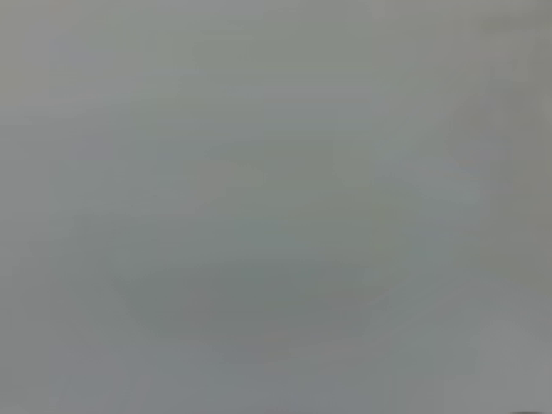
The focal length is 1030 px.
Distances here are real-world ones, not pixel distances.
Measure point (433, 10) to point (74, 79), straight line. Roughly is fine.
roughly 20 centimeters
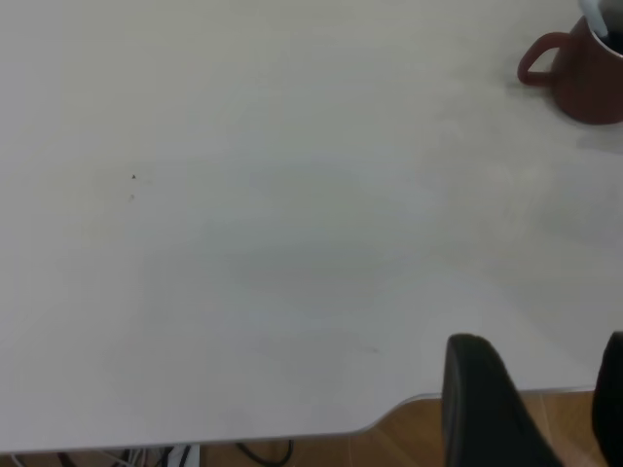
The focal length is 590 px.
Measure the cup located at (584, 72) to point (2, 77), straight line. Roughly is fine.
roughly 55 centimeters
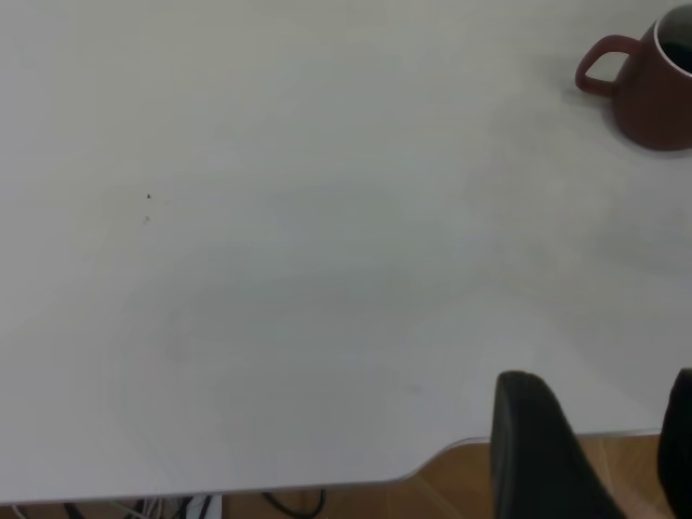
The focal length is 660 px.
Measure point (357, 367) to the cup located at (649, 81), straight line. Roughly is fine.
roughly 32 centimeters
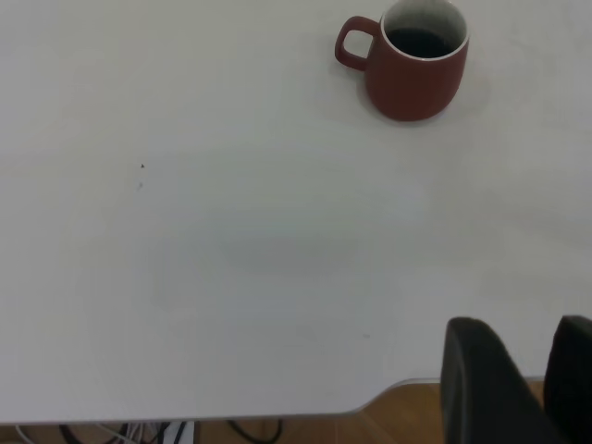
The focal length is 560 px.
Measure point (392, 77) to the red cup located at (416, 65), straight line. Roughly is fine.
roughly 3 centimeters
